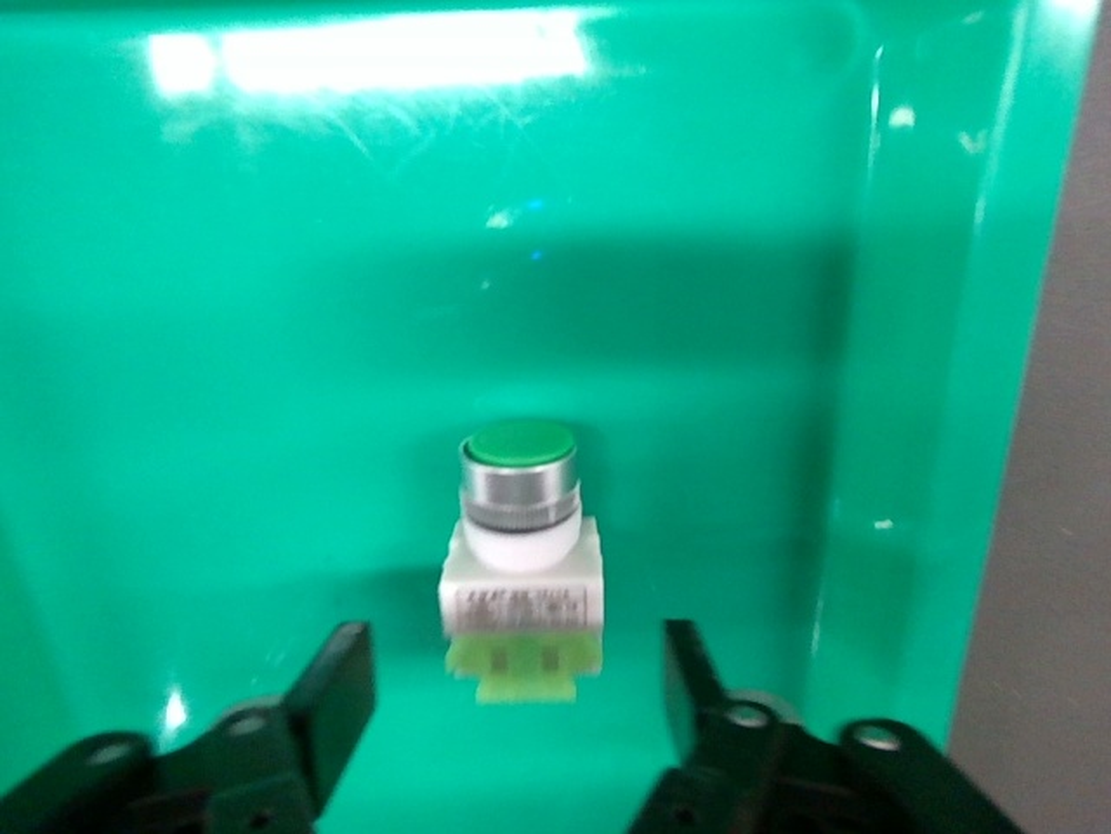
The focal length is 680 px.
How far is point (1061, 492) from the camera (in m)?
0.173
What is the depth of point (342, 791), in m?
0.206
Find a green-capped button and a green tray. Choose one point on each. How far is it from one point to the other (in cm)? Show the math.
Green-capped button: at (514, 443), depth ≈ 15.3 cm
Green tray: at (735, 238), depth ≈ 14.9 cm
Difference in the image plane ≈ 6.7 cm
Depth difference = 15.3 - 14.9 = 0.4 cm
Straight-line distance = √(difference in the image plane² + depth difference²) = √(6.7² + 0.4²) = 6.7 cm
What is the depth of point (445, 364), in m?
0.159
